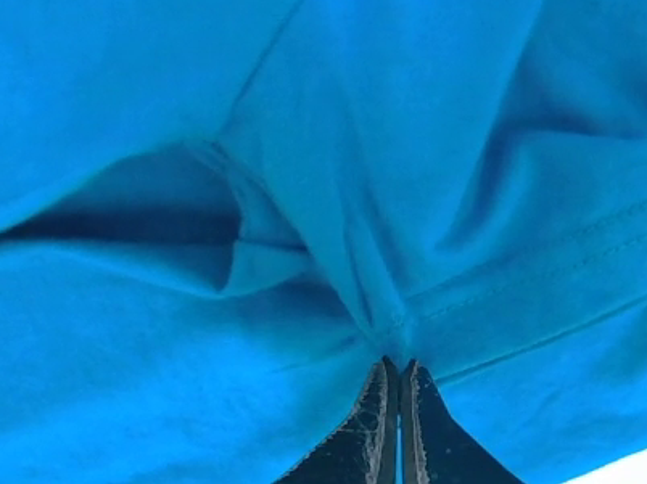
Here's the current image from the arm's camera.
Are the gripper and the blue cloth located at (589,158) aligned to within 0.96 inches?
no
Along the approach direction, how far is the blue cloth past the fingertips? Use a full sentence.
The approach depth from the fingertips to the blue cloth is about 1.6 inches.
